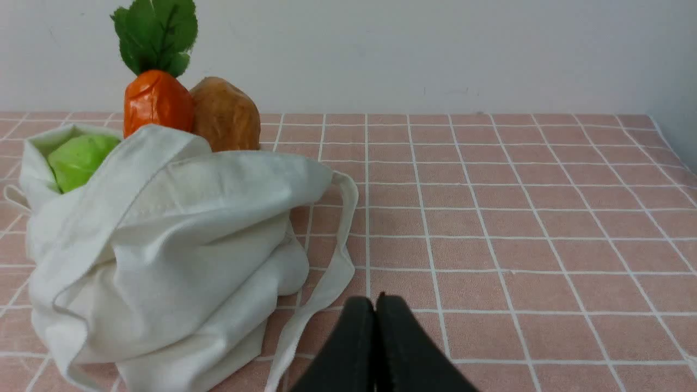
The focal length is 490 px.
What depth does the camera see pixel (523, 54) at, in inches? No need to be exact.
21 inches.
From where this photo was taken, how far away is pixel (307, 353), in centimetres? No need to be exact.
31 centimetres.
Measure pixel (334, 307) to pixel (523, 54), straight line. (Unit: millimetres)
360 millimetres.
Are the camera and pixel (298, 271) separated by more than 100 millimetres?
Yep.
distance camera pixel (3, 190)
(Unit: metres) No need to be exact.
0.44 metres.
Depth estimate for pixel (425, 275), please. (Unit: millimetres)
365 millimetres.
